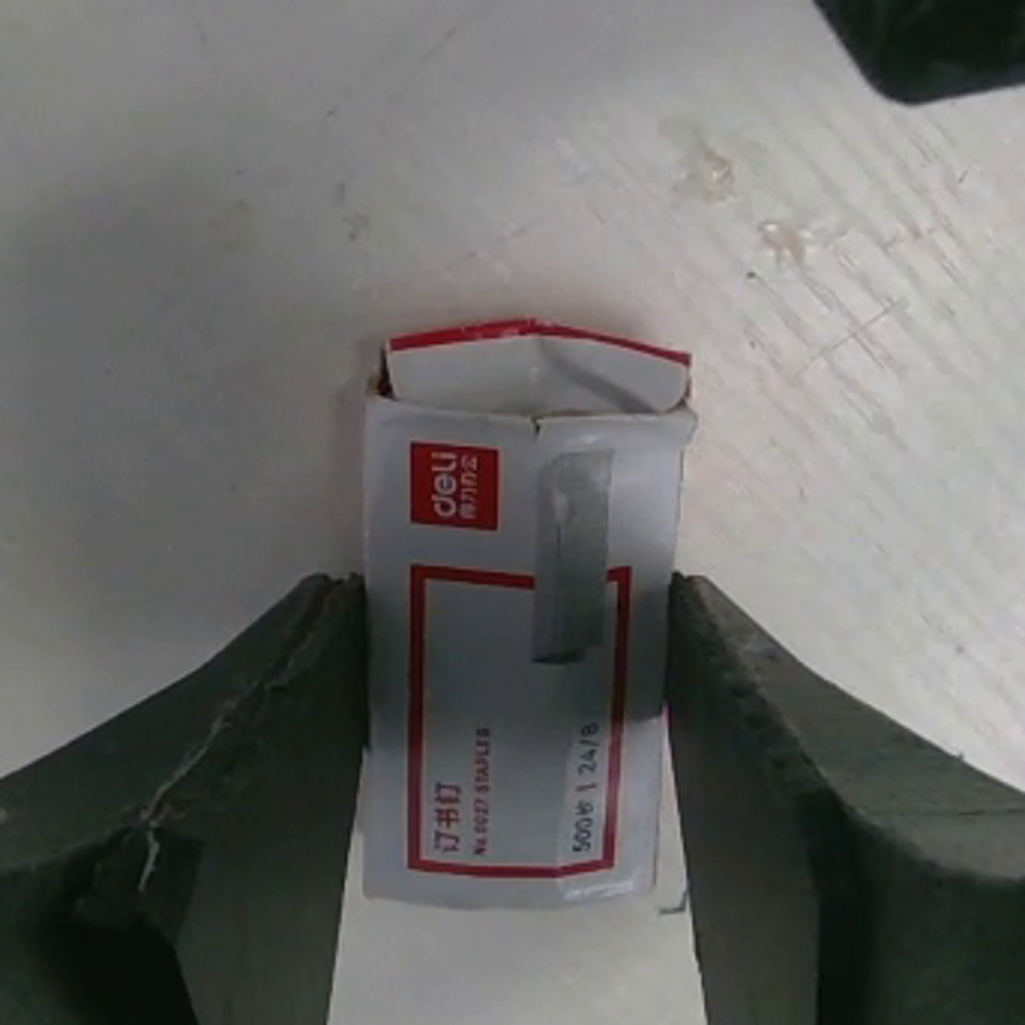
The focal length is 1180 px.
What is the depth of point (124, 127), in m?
0.132
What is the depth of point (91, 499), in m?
0.145
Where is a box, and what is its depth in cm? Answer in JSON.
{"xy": [522, 439], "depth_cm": 12.9}
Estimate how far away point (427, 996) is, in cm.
17.2
